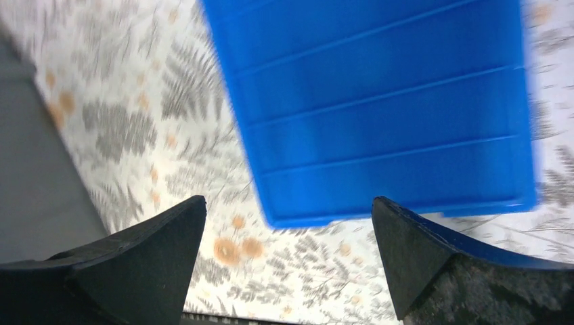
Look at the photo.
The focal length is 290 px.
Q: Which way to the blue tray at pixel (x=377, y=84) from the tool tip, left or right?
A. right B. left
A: A
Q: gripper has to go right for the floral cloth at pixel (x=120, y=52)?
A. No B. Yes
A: A
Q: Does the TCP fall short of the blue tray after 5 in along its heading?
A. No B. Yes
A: A
